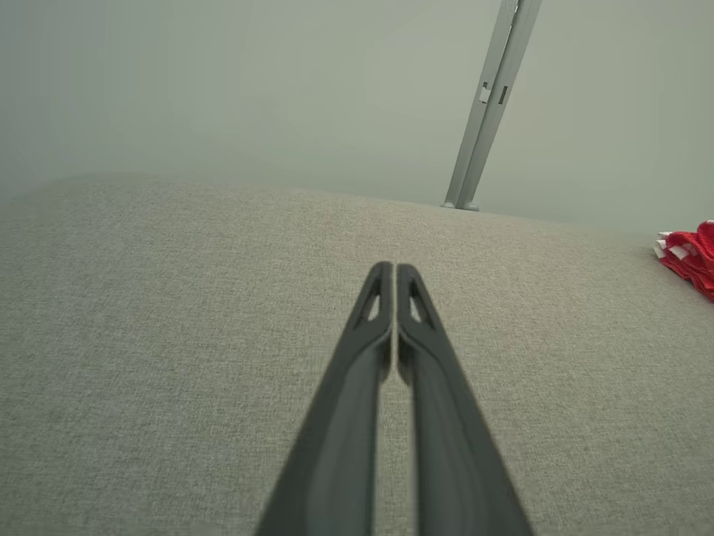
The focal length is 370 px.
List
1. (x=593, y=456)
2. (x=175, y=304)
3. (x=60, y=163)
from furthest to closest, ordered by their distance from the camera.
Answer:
1. (x=60, y=163)
2. (x=175, y=304)
3. (x=593, y=456)

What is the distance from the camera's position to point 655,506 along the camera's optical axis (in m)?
0.18

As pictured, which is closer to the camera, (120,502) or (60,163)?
(120,502)

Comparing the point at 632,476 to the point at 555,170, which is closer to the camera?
the point at 632,476

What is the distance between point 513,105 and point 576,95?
4.52 inches

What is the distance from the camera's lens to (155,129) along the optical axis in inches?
23.45

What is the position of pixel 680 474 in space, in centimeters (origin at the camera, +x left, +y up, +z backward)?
(-19.2, -12.4, -19.7)

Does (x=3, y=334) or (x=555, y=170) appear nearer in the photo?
(x=3, y=334)

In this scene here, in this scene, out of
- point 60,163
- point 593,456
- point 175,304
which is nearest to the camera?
point 593,456

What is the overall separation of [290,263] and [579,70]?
638 millimetres

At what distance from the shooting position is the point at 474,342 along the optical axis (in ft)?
0.84

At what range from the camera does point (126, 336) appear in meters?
0.23

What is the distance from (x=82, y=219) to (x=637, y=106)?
85.9 cm

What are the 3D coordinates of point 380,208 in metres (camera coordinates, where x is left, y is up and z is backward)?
(-0.028, 0.069, -0.414)

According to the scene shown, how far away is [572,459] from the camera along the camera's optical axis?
199mm

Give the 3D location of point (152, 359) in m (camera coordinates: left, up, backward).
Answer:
(0.118, -0.053, -0.217)

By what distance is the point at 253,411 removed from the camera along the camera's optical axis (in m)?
0.20

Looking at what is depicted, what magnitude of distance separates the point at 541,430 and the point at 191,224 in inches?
12.39

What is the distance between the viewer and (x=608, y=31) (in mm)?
558

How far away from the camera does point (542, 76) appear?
1.986 ft

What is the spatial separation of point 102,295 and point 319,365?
155mm

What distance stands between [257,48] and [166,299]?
0.46m

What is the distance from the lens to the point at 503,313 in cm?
28.6
